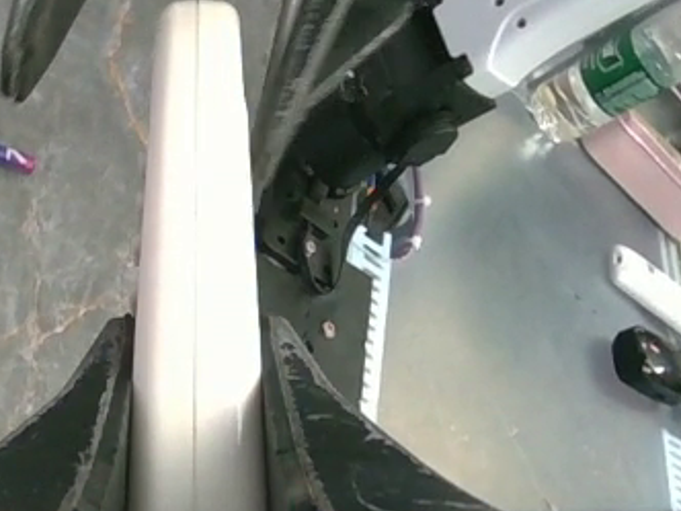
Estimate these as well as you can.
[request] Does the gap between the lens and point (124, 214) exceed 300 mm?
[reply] yes
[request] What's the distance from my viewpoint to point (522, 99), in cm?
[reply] Roughly 92.1 cm.
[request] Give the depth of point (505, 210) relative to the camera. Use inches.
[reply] Around 31.8 in.
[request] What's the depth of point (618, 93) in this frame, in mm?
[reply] Estimated at 865 mm.
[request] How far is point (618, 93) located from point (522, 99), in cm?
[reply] About 9.5 cm, straight-line.
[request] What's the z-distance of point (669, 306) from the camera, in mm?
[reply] The camera is 901 mm from point (669, 306).
